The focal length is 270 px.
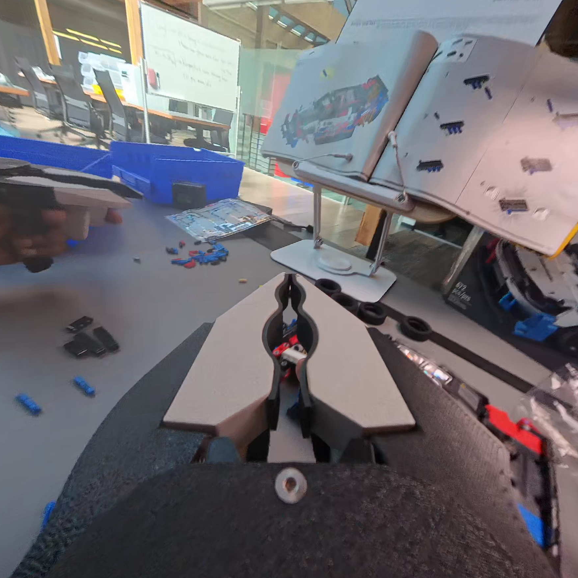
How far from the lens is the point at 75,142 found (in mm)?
4452

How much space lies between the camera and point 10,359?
0.242 metres

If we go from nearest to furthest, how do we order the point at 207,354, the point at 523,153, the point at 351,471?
the point at 351,471 → the point at 207,354 → the point at 523,153

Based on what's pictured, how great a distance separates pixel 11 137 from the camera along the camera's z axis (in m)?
0.538

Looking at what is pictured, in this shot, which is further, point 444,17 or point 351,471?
point 444,17

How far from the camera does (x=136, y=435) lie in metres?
0.060

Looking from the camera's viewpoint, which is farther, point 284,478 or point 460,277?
point 460,277

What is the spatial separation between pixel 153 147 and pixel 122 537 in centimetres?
93.8

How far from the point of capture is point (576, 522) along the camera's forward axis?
20.2cm

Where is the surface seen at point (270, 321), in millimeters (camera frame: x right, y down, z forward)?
(-7, 13, 97)

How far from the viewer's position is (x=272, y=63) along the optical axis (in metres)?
4.594

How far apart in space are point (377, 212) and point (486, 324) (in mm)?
2340

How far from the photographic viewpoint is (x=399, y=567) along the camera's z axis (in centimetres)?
3.8

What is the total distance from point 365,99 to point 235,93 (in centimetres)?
320.4

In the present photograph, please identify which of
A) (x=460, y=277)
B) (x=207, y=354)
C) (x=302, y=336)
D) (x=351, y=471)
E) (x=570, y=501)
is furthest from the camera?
(x=460, y=277)

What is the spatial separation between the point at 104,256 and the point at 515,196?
0.581 metres

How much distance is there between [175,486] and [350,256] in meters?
0.570

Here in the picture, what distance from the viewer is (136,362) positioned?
26.2cm

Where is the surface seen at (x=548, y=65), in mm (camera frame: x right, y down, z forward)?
(297, -253, 311)

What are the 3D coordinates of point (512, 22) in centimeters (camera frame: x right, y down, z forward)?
(27.4, -32.2, 33.6)

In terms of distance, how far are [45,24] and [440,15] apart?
7369 millimetres

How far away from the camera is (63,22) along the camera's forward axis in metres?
5.011

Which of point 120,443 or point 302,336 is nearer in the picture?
point 120,443
